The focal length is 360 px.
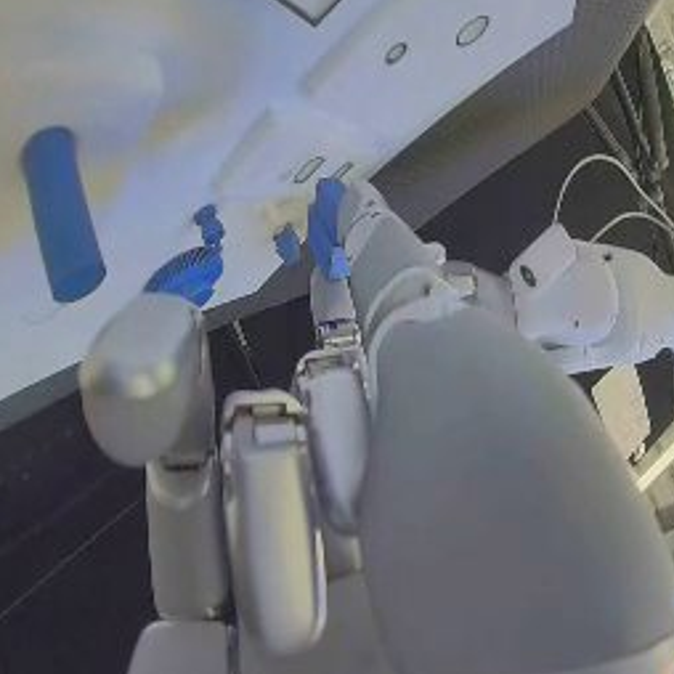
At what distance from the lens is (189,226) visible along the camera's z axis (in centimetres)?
21.0

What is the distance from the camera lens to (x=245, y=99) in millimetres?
145

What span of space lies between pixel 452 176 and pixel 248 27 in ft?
1.437

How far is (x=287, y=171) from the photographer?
0.688ft

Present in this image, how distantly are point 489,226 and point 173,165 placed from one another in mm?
857

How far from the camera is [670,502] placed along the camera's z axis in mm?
2068

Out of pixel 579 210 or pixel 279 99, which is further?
pixel 579 210

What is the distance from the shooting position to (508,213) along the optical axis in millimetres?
834

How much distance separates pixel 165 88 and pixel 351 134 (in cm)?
12.7

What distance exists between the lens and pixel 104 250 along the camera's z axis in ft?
0.557

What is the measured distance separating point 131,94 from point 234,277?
254 millimetres

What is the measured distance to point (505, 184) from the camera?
2.678 feet

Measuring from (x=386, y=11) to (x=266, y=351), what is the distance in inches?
37.95

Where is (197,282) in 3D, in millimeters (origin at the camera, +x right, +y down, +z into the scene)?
(-98, -30, 245)

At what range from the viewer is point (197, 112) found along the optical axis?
0.443ft

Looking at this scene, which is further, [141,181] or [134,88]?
[141,181]

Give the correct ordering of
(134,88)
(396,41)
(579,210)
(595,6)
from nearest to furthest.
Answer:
(134,88), (396,41), (595,6), (579,210)

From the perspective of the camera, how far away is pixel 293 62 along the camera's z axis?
0.458 ft

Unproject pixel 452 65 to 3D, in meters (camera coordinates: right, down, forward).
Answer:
(0.065, -0.137, 0.190)

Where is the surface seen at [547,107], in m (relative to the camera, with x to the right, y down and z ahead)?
(0.273, -0.258, 0.392)

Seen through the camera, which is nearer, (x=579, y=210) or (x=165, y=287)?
(x=165, y=287)

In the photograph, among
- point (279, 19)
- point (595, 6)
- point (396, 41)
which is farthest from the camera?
point (595, 6)
